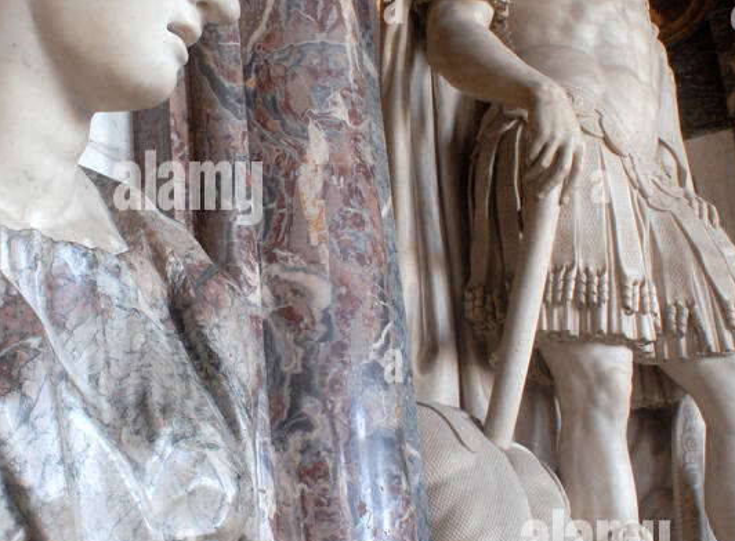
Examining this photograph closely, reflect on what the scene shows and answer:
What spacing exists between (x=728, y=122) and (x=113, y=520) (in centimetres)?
494

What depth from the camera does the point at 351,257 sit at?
2.72 m

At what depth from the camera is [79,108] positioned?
6.02 ft

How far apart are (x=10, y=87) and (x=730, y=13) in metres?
4.74

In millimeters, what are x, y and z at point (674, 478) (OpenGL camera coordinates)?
(848, -579, -4463)

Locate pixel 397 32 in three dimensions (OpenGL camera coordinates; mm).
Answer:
(79, 653, -4288)

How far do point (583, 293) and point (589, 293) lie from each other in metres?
0.01

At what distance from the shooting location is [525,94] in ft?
12.6

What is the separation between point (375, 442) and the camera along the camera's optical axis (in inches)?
102

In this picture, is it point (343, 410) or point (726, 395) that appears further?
point (726, 395)

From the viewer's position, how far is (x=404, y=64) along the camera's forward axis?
431cm

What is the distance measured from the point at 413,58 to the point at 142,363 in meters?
2.68

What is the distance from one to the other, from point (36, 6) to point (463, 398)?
240 centimetres

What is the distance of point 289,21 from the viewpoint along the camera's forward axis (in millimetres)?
2894

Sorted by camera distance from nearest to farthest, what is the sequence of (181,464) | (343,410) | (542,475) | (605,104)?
(181,464), (343,410), (542,475), (605,104)

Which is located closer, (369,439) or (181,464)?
(181,464)

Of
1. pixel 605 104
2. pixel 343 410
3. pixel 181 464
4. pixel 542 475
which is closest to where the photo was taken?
pixel 181 464

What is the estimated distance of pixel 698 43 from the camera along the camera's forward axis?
629cm

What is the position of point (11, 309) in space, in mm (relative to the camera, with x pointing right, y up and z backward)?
(-362, -40, -1557)

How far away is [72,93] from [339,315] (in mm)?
947

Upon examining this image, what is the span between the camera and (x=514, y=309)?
3.79m

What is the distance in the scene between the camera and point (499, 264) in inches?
160

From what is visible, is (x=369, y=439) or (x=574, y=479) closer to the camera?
(x=369, y=439)
